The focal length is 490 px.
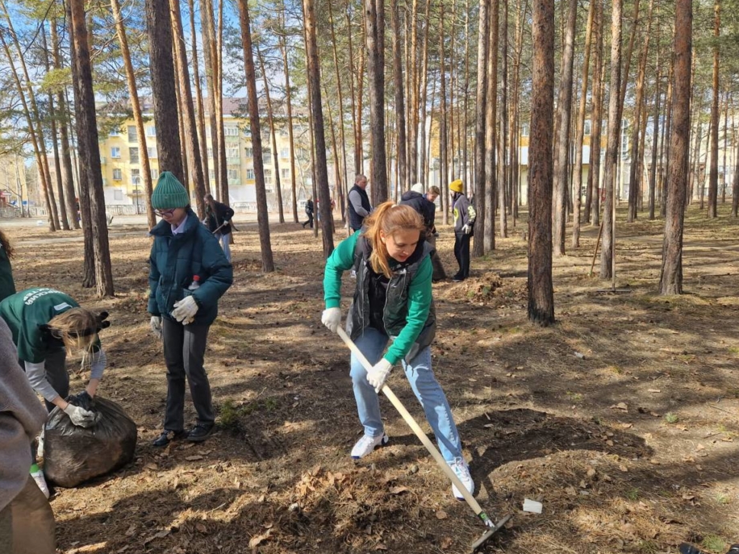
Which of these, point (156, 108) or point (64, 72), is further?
point (64, 72)

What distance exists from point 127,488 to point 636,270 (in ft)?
37.2

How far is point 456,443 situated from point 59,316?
2761 mm

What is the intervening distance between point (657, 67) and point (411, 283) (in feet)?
85.6

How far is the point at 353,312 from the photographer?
3536 mm

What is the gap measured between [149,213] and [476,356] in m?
12.8

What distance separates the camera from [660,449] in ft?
13.3

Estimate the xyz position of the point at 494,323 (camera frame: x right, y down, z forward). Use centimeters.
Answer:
(196, 74, 773)

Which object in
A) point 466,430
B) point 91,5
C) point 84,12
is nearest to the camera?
point 466,430

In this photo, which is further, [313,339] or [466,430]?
[313,339]

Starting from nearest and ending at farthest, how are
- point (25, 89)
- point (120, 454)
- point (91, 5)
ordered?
1. point (120, 454)
2. point (91, 5)
3. point (25, 89)

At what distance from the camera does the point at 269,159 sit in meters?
72.2

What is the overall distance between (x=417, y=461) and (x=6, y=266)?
368cm

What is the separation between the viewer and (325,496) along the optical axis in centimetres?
340

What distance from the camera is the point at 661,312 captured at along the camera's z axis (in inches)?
310

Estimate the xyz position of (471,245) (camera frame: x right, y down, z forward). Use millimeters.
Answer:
(3331, -1021, 16060)

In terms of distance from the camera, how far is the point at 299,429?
441cm

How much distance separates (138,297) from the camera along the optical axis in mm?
9127

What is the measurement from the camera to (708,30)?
1868 centimetres

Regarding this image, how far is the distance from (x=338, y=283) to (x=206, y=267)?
3.67ft

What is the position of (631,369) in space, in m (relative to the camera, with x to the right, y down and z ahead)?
(3.10, 1.10, 5.80)

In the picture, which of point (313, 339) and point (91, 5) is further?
point (91, 5)

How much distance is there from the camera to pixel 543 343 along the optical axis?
6697 mm
